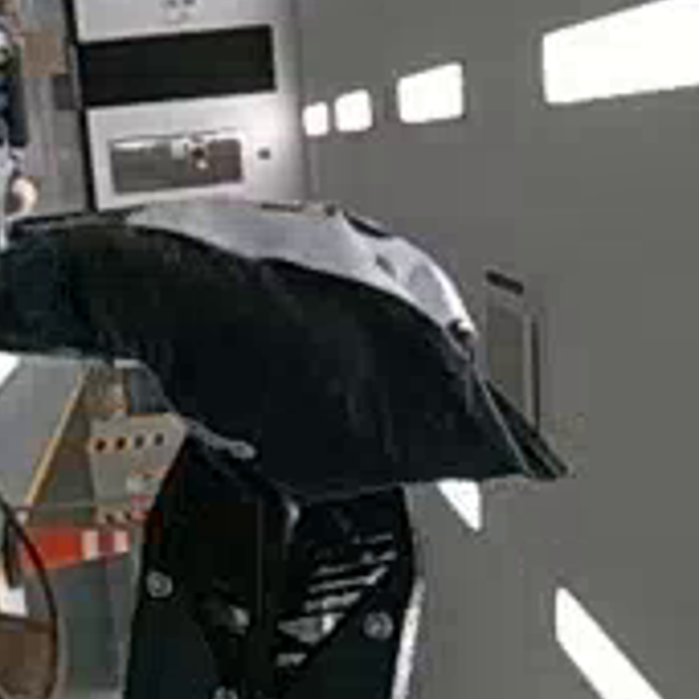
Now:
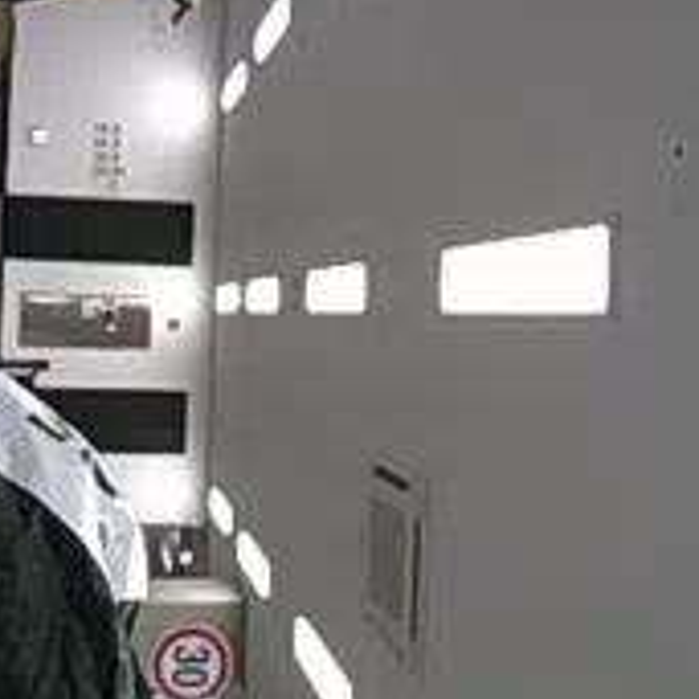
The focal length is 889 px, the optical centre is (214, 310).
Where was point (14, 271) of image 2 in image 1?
[99, 121]
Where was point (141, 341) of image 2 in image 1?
[233, 174]
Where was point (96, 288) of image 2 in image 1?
[182, 127]
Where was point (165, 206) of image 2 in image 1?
[241, 32]
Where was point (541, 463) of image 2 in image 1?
[665, 250]
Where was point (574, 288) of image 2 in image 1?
[694, 56]
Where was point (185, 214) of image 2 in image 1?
[263, 38]
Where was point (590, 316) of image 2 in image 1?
out of view
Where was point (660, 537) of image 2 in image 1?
out of view
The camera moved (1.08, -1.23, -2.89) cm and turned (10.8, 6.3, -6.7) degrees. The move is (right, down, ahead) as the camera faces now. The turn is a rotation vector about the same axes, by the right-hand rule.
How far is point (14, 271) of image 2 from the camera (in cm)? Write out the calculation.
In image 1: (99, 121)
Lens distortion: small
Without the rotation = (99, 121) rotated by (-10.8, -6.3, 6.7) degrees = (15, 271)
Shift in x = 15 - 14 = 1 px, too small to triangulate
Depth ≈ 765.3 cm
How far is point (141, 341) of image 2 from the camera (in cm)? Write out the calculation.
In image 1: (233, 174)
Lens distortion: small
Without the rotation = (233, 174) rotated by (-10.8, -6.3, 6.7) degrees = (141, 340)
Shift in y = 340 - 341 = -1 px, too small to triangulate
Depth ≈ 790.9 cm
